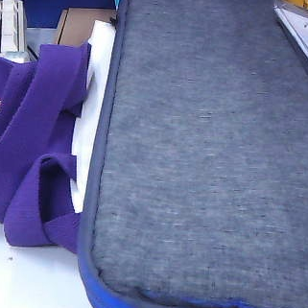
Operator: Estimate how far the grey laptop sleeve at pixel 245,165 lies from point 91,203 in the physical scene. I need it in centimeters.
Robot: 9.7
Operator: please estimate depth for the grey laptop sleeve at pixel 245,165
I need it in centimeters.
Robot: 26.2
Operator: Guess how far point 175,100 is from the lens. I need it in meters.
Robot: 0.307
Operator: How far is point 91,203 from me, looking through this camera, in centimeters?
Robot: 22.5
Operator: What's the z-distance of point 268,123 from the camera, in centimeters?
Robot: 29.7
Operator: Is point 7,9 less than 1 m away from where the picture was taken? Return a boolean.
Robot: True
